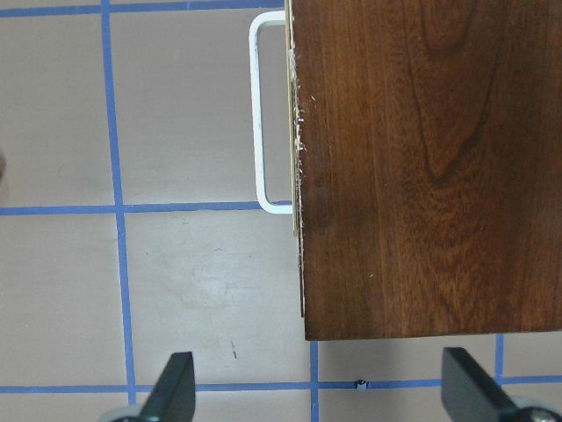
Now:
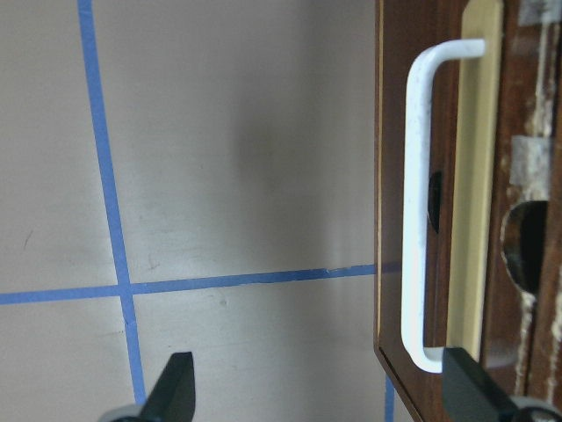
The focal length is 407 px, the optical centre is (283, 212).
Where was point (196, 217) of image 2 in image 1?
[168, 159]
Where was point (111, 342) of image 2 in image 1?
[108, 247]
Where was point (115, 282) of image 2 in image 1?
[113, 203]
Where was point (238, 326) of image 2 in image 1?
[196, 242]
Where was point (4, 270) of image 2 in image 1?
[43, 190]
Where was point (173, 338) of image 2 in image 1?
[150, 247]
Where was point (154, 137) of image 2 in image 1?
[143, 104]
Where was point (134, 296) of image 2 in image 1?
[125, 214]
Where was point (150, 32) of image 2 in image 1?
[144, 38]
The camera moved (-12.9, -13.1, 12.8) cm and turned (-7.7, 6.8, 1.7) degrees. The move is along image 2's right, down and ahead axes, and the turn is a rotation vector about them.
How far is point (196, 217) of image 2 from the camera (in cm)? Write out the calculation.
Same point in image 1: (168, 159)
Lens distortion: small
Without the rotation = (168, 159) rotated by (7.7, -6.8, -1.7) degrees = (107, 103)
Shift in y = 103 - 217 = -114 px
Pixels from centre = 103 - 212 = -109 px
Depth = (focal length · move down - pixels from centre · move ahead) / shift = (407 · (-13.1) - (-109) · 12.8) / (-114) = (-5331.7 - (-1395.2)) / (-114) = -3936.5 / (-114) = 34.5 cm
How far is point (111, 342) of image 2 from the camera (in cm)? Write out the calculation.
Same point in image 1: (108, 247)
Lens distortion: small
Without the rotation = (108, 247) rotated by (7.7, -6.8, -1.7) degrees = (48, 199)
Shift in y = 199 - 342 = -143 px
Pixels from centre = 199 - 212 = -13 px
Depth = (focal length · move down - pixels from centre · move ahead) / shift = (407 · (-13.1) - (-13) · 12.8) / (-143) = (-5331.7 - (-166.4)) / (-143) = -5165.3 / (-143) = 36.1 cm
